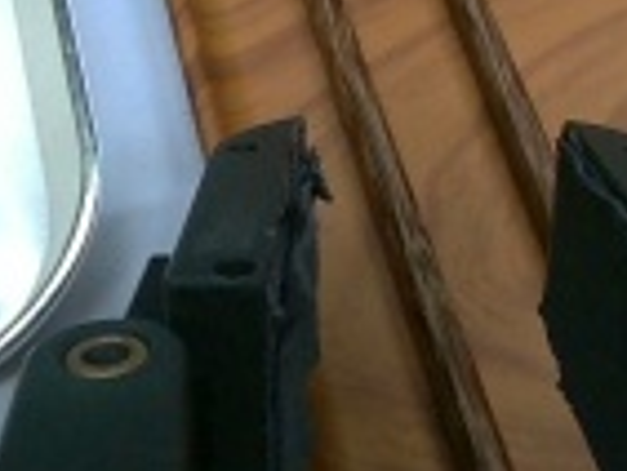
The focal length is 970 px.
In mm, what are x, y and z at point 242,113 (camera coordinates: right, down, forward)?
(-11, -19, 149)

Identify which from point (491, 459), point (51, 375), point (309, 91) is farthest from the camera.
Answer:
point (309, 91)

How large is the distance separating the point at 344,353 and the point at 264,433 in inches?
2.16

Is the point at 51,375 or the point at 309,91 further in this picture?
the point at 309,91

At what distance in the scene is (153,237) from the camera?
5.60 inches

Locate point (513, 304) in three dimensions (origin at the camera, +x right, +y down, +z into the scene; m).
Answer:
(0.029, 0.010, 0.139)

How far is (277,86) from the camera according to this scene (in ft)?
0.496

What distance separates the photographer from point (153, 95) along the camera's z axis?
0.152m

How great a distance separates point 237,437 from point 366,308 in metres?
0.059

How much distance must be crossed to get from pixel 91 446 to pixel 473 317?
83mm

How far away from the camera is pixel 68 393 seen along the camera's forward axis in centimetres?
6.9

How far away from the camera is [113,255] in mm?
141

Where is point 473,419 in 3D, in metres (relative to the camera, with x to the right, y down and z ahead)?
(0.022, 0.025, 0.131)

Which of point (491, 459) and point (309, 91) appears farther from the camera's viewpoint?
point (309, 91)

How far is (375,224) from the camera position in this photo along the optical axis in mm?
143

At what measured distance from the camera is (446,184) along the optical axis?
146 millimetres

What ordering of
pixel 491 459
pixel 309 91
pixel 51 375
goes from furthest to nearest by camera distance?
pixel 309 91 → pixel 491 459 → pixel 51 375

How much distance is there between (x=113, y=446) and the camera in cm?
6.4

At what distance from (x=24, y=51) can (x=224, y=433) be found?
9.3 centimetres

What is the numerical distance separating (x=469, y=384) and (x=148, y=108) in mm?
64

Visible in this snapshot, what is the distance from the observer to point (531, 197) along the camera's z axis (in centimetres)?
14.6
